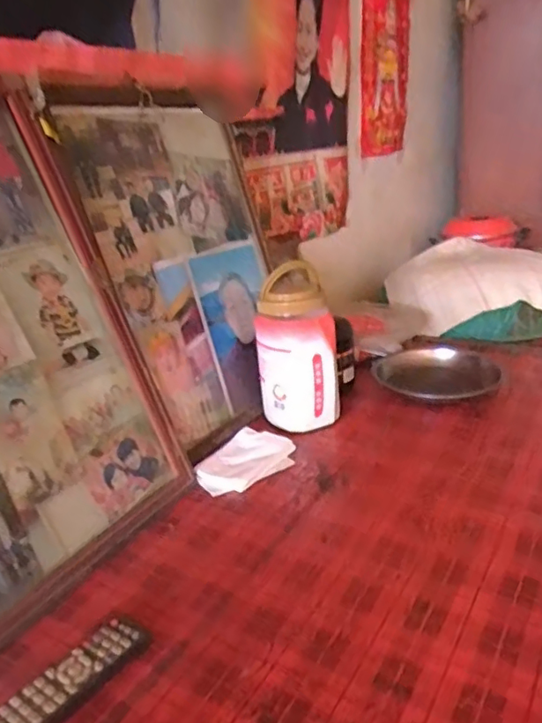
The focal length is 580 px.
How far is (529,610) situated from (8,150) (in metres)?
0.78

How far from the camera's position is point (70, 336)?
2.417 ft

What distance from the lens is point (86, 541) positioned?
26.68 inches

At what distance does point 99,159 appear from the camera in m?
0.85

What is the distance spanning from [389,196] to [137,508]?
1.41 meters

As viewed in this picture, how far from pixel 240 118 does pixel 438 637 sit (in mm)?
1023

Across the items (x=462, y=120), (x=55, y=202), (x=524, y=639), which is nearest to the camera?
(x=524, y=639)

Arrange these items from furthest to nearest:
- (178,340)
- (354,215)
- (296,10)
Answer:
(354,215) → (296,10) → (178,340)

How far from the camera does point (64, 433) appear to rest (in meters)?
0.70

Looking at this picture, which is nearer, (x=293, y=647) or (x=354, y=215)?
(x=293, y=647)

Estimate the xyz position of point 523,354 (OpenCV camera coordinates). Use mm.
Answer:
(537, -14, 1239)

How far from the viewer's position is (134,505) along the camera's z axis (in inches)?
29.25

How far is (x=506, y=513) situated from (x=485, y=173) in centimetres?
183.3

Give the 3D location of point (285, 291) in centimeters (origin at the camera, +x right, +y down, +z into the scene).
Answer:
(2.2, -10.8, 91.1)

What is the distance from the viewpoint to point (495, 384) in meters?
1.06

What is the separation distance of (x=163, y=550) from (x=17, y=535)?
0.17 meters

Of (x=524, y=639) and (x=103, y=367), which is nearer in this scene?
(x=524, y=639)

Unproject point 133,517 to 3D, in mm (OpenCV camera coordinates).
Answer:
(-175, 198, 731)

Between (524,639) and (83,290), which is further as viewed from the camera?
(83,290)

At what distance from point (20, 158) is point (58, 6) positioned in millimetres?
246

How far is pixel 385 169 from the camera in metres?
1.79

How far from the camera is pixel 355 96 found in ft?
5.20

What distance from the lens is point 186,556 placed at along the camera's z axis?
2.363 ft
